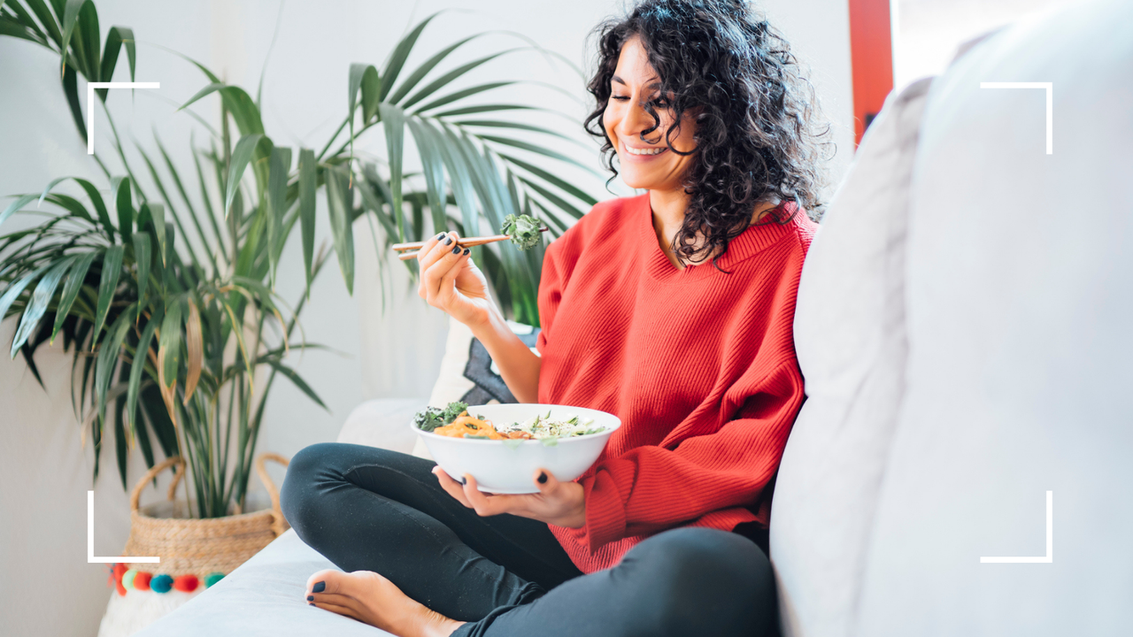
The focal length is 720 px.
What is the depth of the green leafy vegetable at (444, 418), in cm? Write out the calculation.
Edges: (417, 426), (467, 404)
Physical size ≈ 6.1 cm
Size in the image = √((467 − 417)² + (426 − 404)²) = 55 px
Distance = focal length × physical size ÷ size in the image = 720 × 6.1 ÷ 55 = 79.9 cm
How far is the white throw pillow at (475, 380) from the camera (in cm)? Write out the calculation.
Edges: (466, 325), (426, 458)
Physical size ≈ 26.6 cm
Size in the image = √((466 − 426)² + (458 − 325)²) = 139 px
Distance = focal length × physical size ÷ size in the image = 720 × 26.6 ÷ 139 = 137.8 cm
